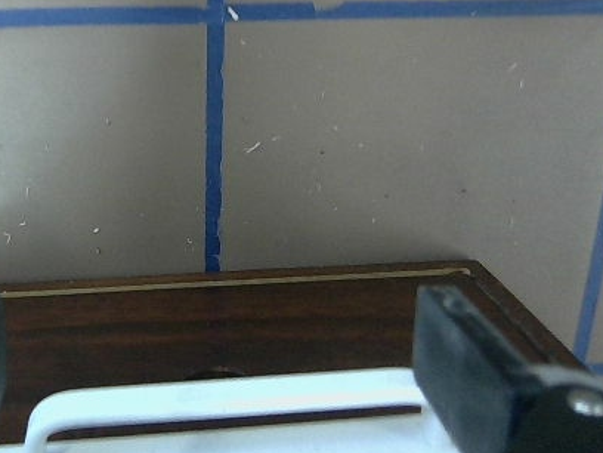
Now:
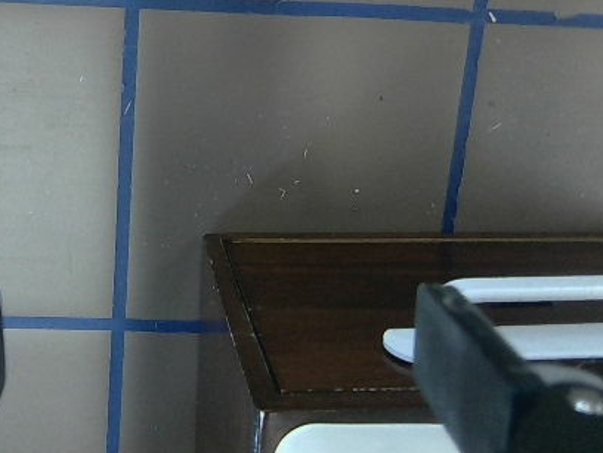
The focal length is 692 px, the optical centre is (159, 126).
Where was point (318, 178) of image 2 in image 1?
[46, 218]
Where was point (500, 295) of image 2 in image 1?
[99, 419]
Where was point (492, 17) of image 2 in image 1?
[233, 13]
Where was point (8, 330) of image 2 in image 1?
out of view
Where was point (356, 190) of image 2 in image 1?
[95, 229]
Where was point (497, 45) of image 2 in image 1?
[244, 48]
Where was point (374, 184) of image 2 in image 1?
[115, 221]
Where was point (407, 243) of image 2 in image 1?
[150, 292]
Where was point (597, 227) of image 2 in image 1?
[401, 256]
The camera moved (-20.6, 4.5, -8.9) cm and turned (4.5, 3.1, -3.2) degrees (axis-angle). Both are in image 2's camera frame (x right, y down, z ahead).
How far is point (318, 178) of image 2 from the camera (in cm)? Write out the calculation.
Match in image 1: (46, 218)
Lens distortion: small
With the camera's turn undone = (46, 218) rotated by (-4.5, -3.1, 3.2) degrees = (-1, 268)
Disparity in x = -1 - 318 = -319 px
Pixels from centre = -1 - 159 = -160 px
Depth = (focal length × move right - pixels from centre × move ahead) / disparity = (692 × (-20.6) - (-160) × (-8.9)) / (-319) = (-14255.2 - 1424) / (-319) = -15679.2 / (-319) = 49.2 cm
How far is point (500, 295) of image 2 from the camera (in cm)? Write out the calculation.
Match in image 1: (99, 419)
Lens distortion: small
With the camera's turn undone = (99, 419) rotated by (-4.5, -3.1, 3.2) degrees = (39, 483)
Disparity in x = 39 - 500 = -461 px
Pixels from centre = 39 - 159 = -120 px
Depth = (focal length × move right - pixels from centre × move ahead) / disparity = (692 × (-20.6) - (-120) × (-8.9)) / (-461) = (-14255.2 - 1068) / (-461) = -15323.2 / (-461) = 33.2 cm
